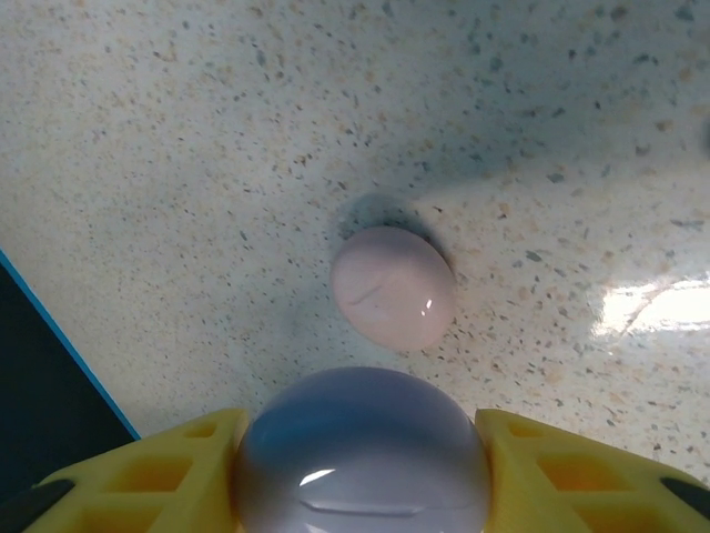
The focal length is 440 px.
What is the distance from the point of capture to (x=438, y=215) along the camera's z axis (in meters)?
0.150

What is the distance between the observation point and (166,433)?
79 millimetres

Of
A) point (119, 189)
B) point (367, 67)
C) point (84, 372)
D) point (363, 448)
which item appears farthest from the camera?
point (84, 372)

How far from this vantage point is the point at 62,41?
217 mm

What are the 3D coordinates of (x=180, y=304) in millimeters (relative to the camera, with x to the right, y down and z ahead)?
(-118, 23, 290)

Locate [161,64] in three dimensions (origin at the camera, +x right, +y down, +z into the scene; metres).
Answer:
(-0.085, -0.090, 0.188)

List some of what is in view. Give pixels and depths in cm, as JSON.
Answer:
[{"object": "round purple charging case", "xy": [364, 451], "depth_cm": 7.2}]

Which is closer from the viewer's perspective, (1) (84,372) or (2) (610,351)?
(2) (610,351)

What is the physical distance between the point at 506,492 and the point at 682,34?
0.336ft

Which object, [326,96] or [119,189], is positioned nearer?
[326,96]

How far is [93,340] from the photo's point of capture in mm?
436

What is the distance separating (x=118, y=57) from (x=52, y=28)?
0.050 meters

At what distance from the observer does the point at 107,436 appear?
56.7 cm

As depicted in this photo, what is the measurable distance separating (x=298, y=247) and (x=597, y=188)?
0.121 m

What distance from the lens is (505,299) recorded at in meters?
0.151

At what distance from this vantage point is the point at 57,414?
0.532 m

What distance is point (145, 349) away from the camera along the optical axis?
1.201ft

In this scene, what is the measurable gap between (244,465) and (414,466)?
1.16 inches
